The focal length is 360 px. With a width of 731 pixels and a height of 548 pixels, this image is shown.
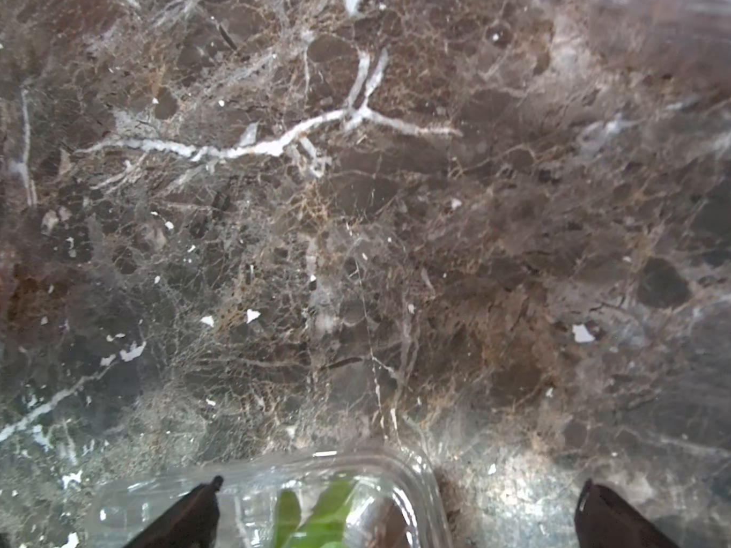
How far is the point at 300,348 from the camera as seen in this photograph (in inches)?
6.95

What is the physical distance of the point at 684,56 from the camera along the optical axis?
0.398 feet

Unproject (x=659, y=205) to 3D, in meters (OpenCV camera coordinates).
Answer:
(0.106, -0.023, 0.122)

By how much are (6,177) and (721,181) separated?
0.395 metres

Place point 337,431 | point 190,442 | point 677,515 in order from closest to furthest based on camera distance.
1. point 677,515
2. point 337,431
3. point 190,442

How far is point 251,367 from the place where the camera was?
18.7cm

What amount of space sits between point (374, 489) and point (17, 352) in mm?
260

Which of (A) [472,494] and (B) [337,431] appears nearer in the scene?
(A) [472,494]

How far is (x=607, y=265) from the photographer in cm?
12.7

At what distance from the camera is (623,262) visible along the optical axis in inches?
4.93

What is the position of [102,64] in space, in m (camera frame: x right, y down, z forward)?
(-0.155, -0.115, 0.236)

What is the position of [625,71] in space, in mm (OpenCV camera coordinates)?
(96, -69, 128)

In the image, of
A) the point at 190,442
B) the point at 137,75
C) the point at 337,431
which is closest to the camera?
the point at 337,431

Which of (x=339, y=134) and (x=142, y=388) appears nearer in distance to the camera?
(x=339, y=134)

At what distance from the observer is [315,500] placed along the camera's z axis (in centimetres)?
16.9

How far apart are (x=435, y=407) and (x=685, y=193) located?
0.390ft

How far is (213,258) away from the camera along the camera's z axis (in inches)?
7.85

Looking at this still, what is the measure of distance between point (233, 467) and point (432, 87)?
0.645 ft

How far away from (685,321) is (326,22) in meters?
0.191

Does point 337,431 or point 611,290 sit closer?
point 611,290

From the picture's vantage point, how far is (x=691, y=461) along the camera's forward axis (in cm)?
11.3

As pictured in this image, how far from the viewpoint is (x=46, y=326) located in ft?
0.819

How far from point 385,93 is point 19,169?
0.258 m
